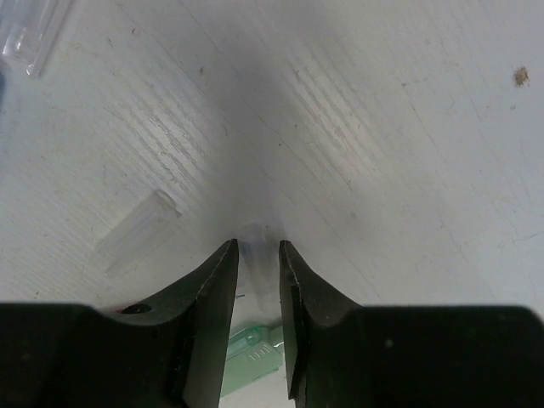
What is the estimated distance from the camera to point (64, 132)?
0.123 m

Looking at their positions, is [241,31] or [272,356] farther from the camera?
[272,356]

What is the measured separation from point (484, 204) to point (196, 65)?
0.439ft

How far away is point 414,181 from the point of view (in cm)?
14.0

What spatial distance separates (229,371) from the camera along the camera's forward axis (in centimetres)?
16.8

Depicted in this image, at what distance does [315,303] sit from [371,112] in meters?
0.080

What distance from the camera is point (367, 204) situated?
14.3 cm

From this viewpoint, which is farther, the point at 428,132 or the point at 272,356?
the point at 272,356

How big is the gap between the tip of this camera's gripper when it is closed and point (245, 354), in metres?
0.058

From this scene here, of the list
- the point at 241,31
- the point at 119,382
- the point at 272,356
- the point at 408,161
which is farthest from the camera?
the point at 272,356

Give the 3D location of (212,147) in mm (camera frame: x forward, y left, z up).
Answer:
(129, 23, 24)

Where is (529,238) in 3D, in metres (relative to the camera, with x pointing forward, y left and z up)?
(0.156, -0.122, -0.014)

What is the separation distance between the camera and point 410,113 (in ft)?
0.417

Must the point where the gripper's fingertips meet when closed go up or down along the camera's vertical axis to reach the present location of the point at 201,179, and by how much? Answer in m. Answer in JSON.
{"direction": "up", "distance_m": 0.028}

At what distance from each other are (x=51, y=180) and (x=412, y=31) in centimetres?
14.7

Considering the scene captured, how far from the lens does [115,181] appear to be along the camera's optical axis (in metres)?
0.132

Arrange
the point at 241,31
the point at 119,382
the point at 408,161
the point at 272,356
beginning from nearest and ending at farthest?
the point at 119,382
the point at 241,31
the point at 408,161
the point at 272,356

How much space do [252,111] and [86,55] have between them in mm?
59

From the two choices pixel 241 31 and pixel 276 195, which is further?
pixel 276 195

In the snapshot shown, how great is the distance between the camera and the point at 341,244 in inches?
5.96

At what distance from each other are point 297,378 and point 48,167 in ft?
0.399

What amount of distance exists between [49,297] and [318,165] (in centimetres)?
13.9

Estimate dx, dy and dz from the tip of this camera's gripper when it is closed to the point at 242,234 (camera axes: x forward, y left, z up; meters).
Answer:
(-0.003, 0.007, 0.006)

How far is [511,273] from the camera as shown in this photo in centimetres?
16.5

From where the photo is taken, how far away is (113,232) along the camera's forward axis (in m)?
0.142

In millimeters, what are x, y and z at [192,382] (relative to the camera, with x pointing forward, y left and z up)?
(72, 17, -38)

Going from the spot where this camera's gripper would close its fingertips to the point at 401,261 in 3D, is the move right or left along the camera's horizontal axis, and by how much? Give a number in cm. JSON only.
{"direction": "right", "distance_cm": 6.8}
